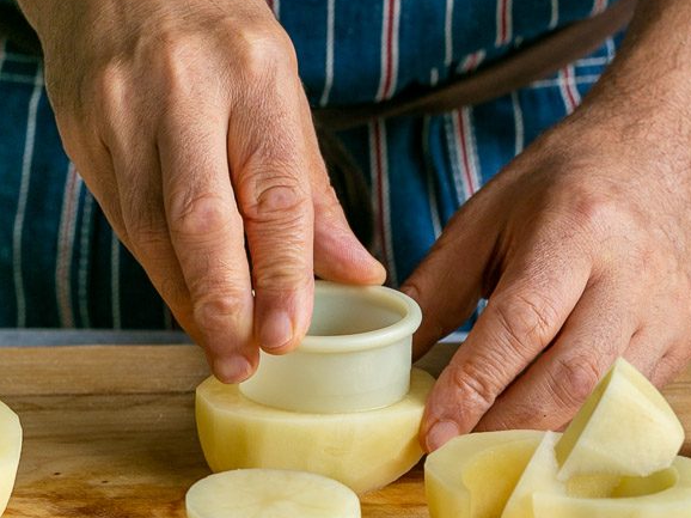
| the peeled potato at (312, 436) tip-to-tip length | 72 mm. |
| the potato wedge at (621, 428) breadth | 32 mm. |
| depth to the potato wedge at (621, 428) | 733 mm. |
